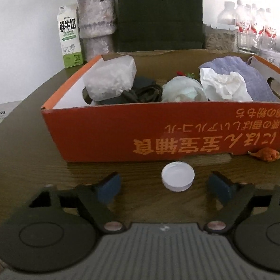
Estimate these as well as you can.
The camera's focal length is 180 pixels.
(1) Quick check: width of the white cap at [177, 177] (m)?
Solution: Looks like 0.031 m.
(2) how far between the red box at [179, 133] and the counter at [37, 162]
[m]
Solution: Roughly 0.186 m in a straight line.
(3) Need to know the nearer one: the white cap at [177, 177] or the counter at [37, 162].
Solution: The white cap.
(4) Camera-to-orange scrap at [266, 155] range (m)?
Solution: I'd say 0.176 m.
